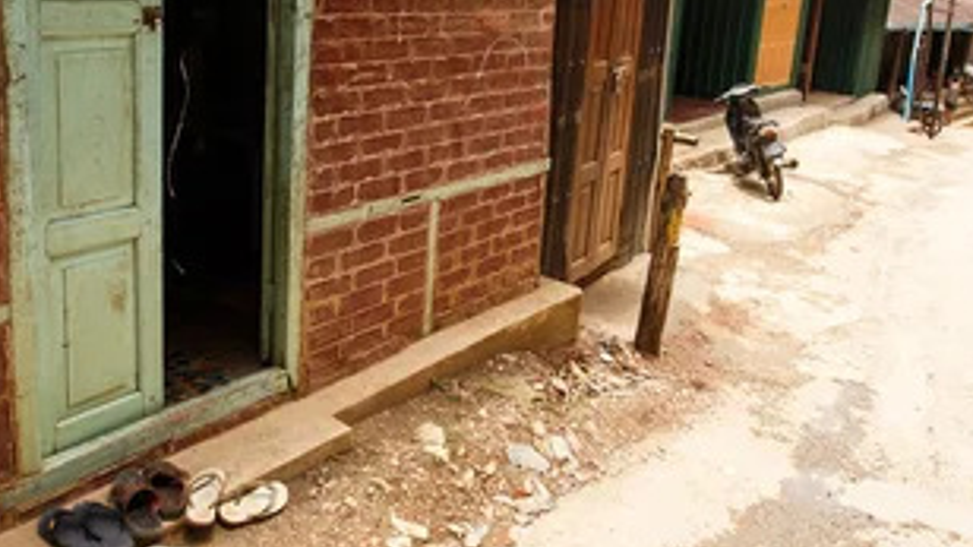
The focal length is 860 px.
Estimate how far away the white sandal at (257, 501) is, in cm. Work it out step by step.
Endpoints: (217, 518), (288, 491)
Real size ≈ 30.7 cm
Size in pixels = sqrt((288 - 217)^2 + (518 - 491)^2) = 76 px
Distance = focal length * real size / size in pixels = 860 * 30.7 / 76 = 347.4 cm
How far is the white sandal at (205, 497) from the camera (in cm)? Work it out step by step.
Endpoints: (212, 468), (198, 528)
Real size ≈ 23.9 cm
Size in pixels = sqrt((212 - 198)^2 + (528 - 468)^2) = 62 px
Distance = focal length * real size / size in pixels = 860 * 23.9 / 62 = 331.5 cm
